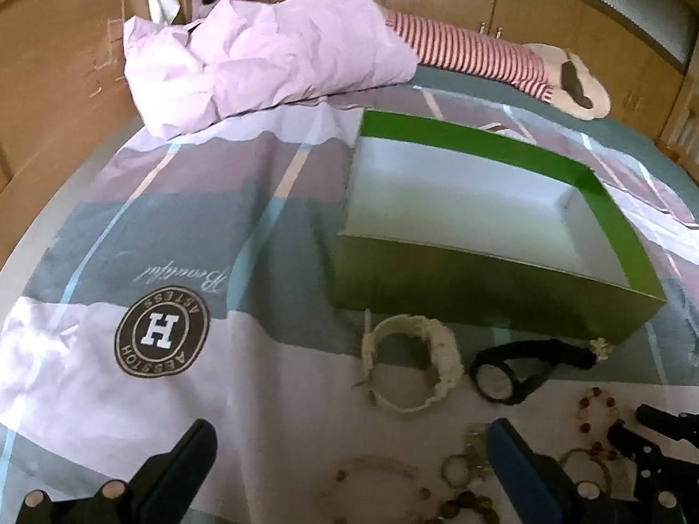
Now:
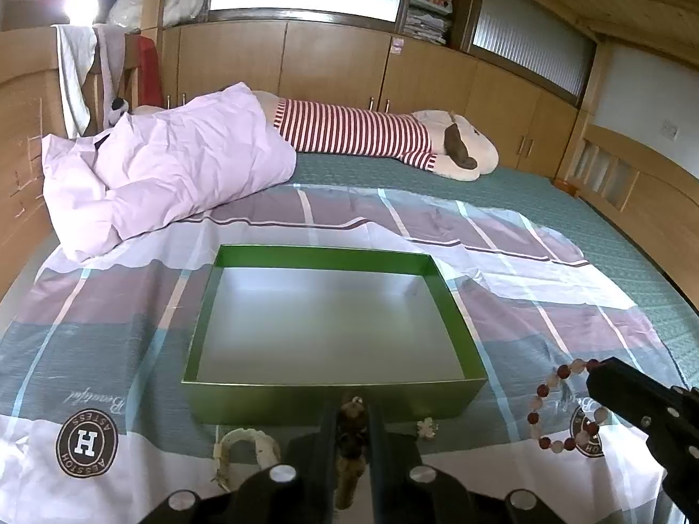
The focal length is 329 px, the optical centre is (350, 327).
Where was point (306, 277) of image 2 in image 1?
[453, 165]
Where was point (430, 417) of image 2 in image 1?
[602, 337]
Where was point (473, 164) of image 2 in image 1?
[589, 104]
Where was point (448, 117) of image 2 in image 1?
[563, 54]
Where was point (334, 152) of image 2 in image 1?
[448, 68]
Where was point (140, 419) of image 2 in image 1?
[250, 295]
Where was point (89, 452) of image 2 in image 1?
[163, 342]
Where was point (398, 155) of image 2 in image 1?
[514, 81]
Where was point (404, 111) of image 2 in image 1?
[516, 41]
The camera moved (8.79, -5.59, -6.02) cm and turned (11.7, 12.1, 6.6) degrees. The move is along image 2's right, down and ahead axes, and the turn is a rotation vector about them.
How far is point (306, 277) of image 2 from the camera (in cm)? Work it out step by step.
Match in image 1: (453, 165)
Lens distortion: too large to triangulate
Depth ≈ 42.2 cm
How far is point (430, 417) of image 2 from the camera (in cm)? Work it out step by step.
Match in image 1: (602, 337)
Lens distortion: too large to triangulate
Depth ≈ 31.9 cm
